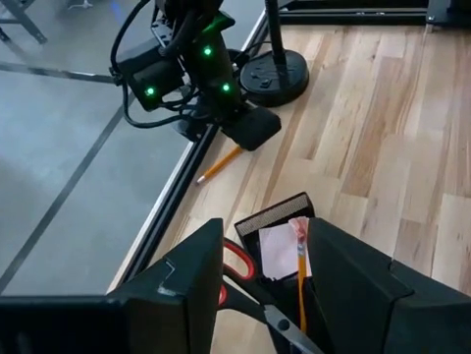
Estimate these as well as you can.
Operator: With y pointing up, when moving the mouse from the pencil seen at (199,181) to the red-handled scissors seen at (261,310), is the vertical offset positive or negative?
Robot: negative
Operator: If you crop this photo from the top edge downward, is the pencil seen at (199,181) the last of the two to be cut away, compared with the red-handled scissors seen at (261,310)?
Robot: no
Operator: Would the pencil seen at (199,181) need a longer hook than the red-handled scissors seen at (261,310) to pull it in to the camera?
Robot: yes
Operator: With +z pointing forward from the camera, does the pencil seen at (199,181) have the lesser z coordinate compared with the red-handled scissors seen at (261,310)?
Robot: no
